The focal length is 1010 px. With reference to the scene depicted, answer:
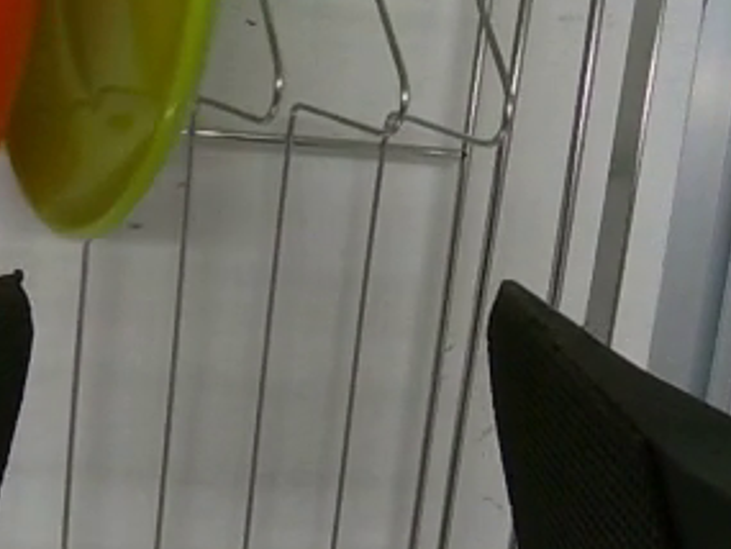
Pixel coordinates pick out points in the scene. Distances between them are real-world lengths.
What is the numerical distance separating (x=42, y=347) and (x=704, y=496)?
0.30m

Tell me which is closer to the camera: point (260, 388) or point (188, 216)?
point (188, 216)

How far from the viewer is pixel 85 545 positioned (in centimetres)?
36.4

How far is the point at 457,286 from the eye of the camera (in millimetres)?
364

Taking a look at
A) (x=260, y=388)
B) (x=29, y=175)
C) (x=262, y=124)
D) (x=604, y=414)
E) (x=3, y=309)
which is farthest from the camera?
(x=260, y=388)

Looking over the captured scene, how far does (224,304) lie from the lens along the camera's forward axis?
1.142 feet

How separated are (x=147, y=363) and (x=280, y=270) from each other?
2.22 inches

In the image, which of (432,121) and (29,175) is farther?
(432,121)

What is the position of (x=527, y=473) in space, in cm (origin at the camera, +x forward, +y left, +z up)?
(12.5, -1.9, -2.4)

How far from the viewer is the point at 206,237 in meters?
0.34

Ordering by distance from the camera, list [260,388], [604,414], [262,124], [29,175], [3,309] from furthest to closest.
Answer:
[260,388] → [262,124] → [29,175] → [3,309] → [604,414]

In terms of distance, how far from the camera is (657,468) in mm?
85

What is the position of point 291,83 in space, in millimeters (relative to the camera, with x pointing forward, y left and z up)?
(331, 25, 64)

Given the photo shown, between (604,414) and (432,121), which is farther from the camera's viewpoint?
(432,121)

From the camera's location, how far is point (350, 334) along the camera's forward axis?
36.1 cm

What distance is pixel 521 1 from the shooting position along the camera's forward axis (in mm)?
338

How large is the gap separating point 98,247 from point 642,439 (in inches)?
10.61

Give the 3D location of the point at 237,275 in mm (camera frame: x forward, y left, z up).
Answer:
(346, 44, 0)

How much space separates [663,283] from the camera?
1.277ft

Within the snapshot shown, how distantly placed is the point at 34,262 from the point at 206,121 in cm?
7.4

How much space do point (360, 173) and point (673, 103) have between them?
0.12 m

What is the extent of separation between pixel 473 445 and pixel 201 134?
0.506 feet

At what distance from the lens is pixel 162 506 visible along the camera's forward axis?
1.195 feet
